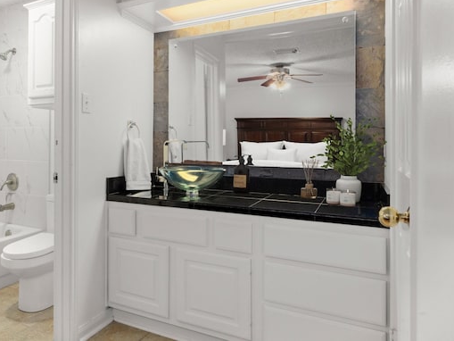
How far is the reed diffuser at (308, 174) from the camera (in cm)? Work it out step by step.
Edges: (310, 157), (310, 198)
Actual span ≈ 25.3 cm
Apparent span = 198 - 157 = 41 px
Focal length ≈ 360 px
Depth = focal length · actual span / apparent span = 360 · 25.3 / 41 = 222.1 cm
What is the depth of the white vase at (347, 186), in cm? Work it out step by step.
Edges: (356, 176), (356, 202)
Actual span ≈ 14.0 cm
Apparent span = 202 - 176 = 26 px
Depth = focal length · actual span / apparent span = 360 · 14.0 / 26 = 193.8 cm
